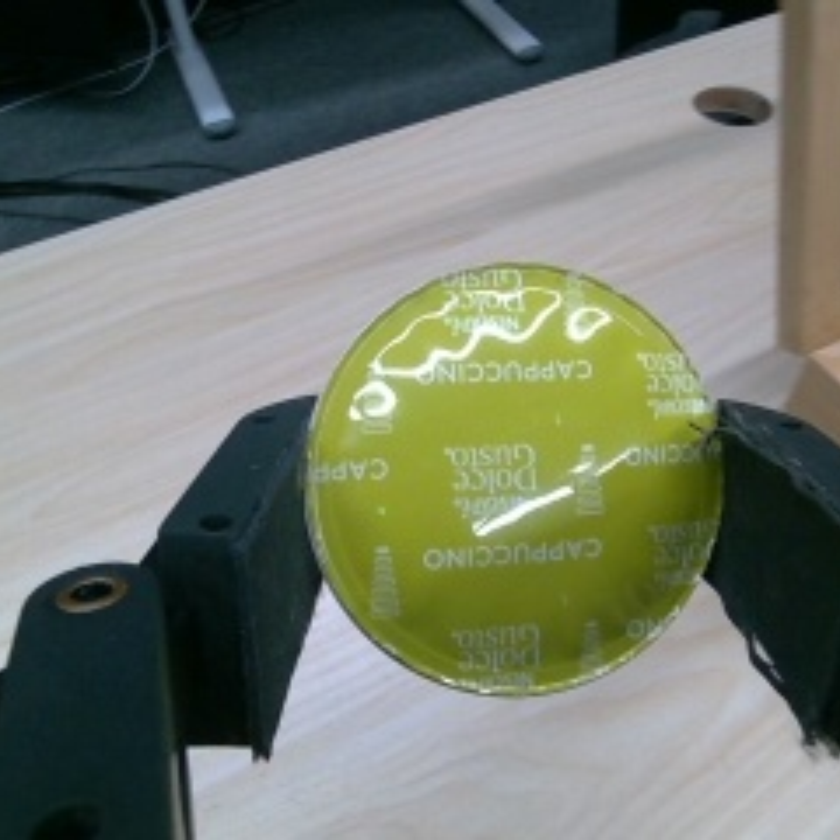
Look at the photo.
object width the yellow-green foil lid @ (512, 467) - 4.7 centimetres
